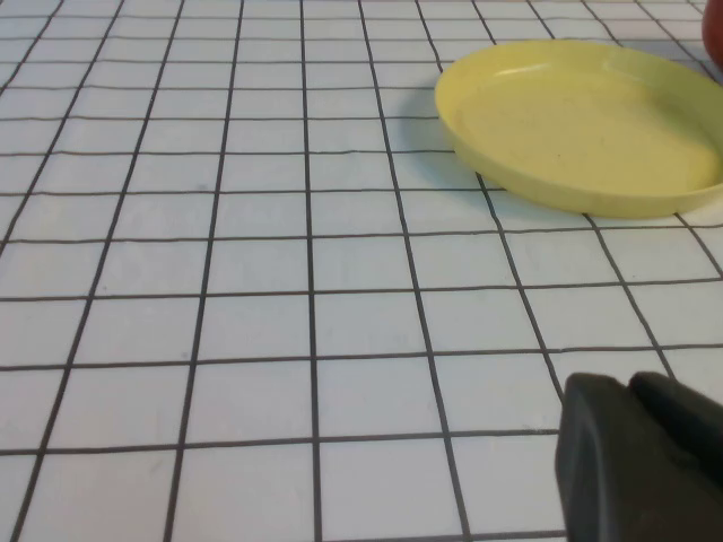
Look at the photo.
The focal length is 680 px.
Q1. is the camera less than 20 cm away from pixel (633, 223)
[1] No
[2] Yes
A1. [1] No

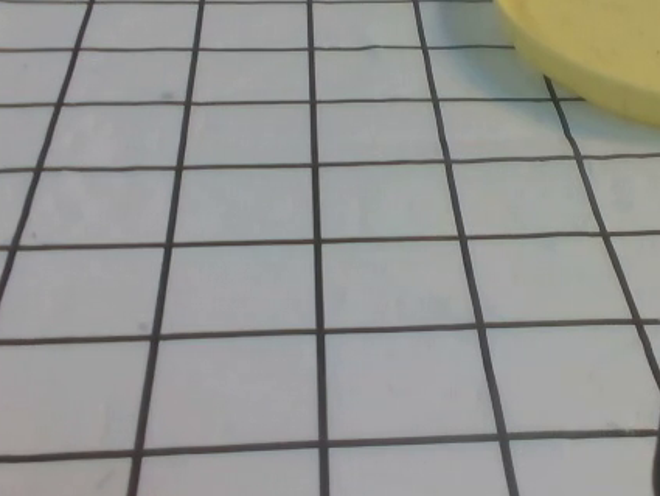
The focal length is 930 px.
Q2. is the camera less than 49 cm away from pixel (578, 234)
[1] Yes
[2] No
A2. [1] Yes

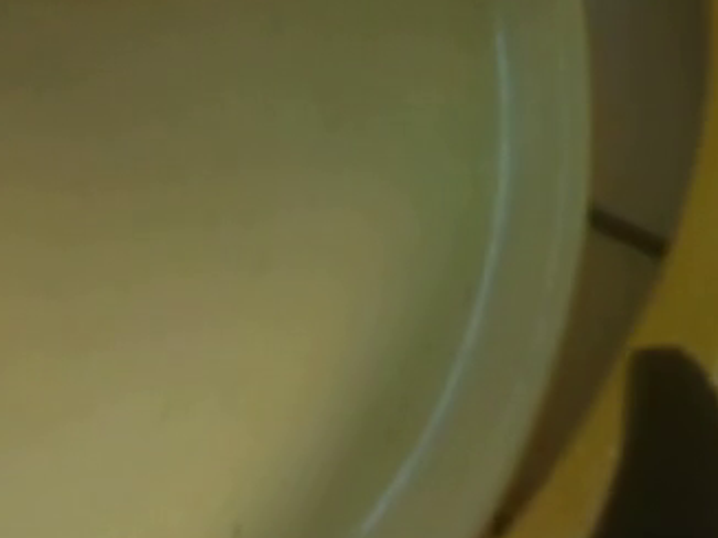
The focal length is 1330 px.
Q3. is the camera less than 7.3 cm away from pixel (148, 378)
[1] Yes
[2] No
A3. [2] No

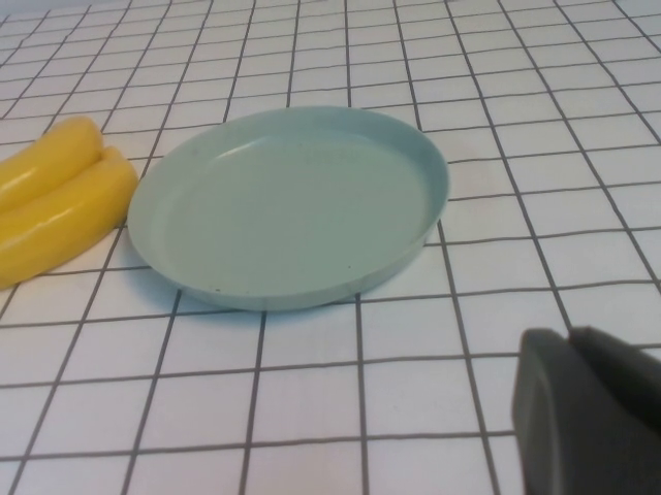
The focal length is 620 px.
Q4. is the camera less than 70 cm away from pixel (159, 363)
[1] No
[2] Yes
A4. [2] Yes

